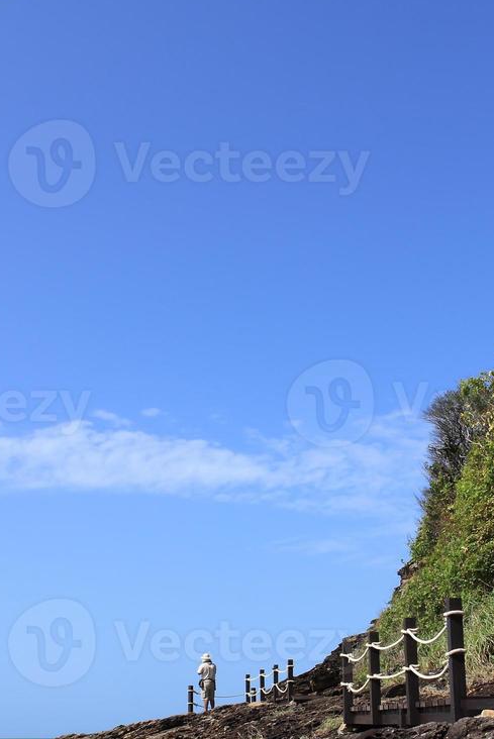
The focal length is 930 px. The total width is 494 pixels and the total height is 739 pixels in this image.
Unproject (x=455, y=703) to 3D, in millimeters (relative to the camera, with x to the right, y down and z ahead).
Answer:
(2459, 3944, 10768)

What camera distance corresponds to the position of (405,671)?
1199 centimetres

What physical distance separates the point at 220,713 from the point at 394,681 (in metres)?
4.05

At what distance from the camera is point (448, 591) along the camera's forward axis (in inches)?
781

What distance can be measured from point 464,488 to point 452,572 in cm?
305

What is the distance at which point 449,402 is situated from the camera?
2915 centimetres

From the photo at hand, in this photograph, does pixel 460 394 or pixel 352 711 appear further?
pixel 460 394

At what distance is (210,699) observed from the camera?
91.3 feet

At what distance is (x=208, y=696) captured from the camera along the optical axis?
91.6ft

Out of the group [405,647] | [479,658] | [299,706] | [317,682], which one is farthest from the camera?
[317,682]

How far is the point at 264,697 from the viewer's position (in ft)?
95.2

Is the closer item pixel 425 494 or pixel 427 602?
pixel 427 602

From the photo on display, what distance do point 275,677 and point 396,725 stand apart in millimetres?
16329

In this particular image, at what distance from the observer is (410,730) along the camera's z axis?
10.9 m

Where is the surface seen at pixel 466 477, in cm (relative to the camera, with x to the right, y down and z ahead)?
(559, 275, 2355)

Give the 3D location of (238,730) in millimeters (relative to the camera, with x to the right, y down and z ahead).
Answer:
(-139, 6259, 15754)

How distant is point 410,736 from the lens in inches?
419

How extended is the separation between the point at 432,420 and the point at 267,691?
9.99m

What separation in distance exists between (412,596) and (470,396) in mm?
7791

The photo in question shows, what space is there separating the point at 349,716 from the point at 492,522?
7.83 meters

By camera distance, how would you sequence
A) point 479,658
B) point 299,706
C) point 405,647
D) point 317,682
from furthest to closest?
point 317,682 > point 299,706 > point 479,658 > point 405,647

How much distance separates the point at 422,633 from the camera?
20568 mm
